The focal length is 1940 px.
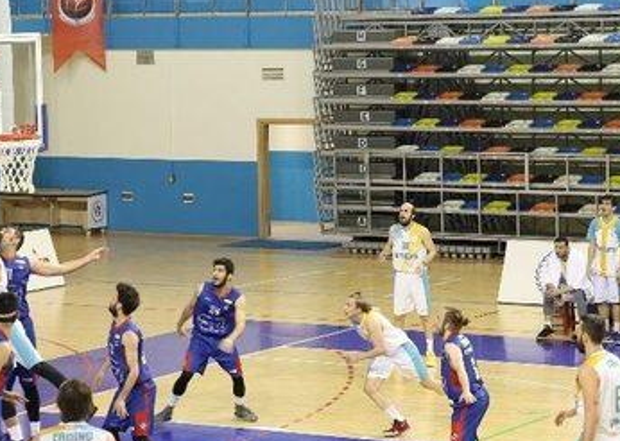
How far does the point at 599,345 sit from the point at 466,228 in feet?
70.3

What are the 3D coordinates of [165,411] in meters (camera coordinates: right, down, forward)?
(-1.45, 1.92, 19.50)

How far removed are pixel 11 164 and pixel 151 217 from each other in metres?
14.5

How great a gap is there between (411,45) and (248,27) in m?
4.00

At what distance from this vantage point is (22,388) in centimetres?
1881

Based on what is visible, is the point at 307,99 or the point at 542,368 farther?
the point at 307,99

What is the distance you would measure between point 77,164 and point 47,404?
18.9 meters

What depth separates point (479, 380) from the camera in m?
15.7

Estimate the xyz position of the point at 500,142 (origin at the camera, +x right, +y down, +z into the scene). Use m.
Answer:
(3.39, -1.38, 34.62)

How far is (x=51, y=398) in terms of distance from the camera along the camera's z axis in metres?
21.1

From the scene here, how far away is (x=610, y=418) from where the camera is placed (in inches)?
517

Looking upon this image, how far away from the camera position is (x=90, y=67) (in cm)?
3867

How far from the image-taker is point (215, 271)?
747 inches

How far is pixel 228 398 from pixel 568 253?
601 cm

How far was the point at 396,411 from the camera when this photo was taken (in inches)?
744

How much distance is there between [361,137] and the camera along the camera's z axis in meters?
35.4

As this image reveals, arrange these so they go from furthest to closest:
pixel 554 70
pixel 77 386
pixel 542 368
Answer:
pixel 554 70
pixel 542 368
pixel 77 386

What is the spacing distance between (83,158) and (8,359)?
84.1ft

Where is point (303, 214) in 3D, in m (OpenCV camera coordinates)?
(-0.12, -0.12, 37.67)

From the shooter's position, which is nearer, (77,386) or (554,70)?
(77,386)

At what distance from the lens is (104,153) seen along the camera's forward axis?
1533 inches

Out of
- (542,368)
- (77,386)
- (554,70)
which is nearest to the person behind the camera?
(77,386)

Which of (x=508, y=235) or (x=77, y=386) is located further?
(x=508, y=235)
